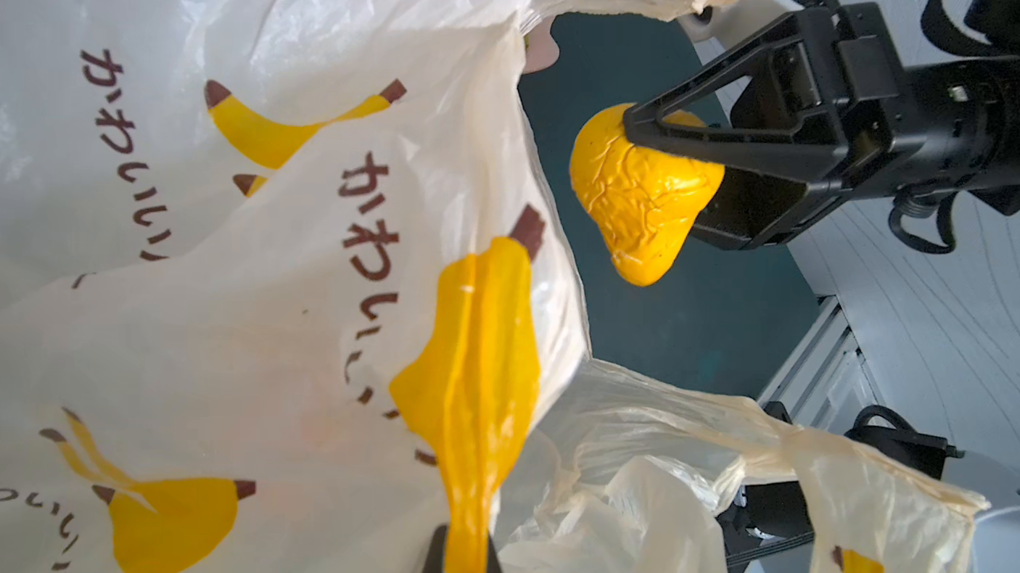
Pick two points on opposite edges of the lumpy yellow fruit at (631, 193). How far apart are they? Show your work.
Physical size ~ 6.6 cm
Opposite edges: (572, 155), (689, 232)
Apparent size = sqrt((689 - 572)**2 + (232 - 155)**2) = 140 px
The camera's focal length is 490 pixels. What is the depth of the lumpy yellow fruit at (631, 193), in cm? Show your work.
Distance = focal length * physical size / apparent size = 490 * 6.6 / 140 = 23.1 cm
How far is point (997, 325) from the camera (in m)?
0.502
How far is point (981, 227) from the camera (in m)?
0.479
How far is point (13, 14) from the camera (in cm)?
12.8
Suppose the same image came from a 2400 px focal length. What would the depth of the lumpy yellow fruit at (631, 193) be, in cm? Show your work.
Distance = focal length * physical size / apparent size = 2400 * 6.6 / 140 = 113.1 cm
